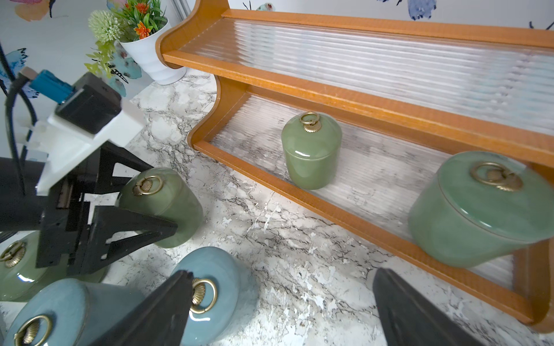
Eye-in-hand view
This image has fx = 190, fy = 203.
Input: Side of the held canister with respect to the end effector: left or right?
Output: left
Input: Forward gap along the gripper's pointing direction between gripper tips and the held canister? Report lengths in centimeters. A rough figure will do. Just the number.
Output: 11
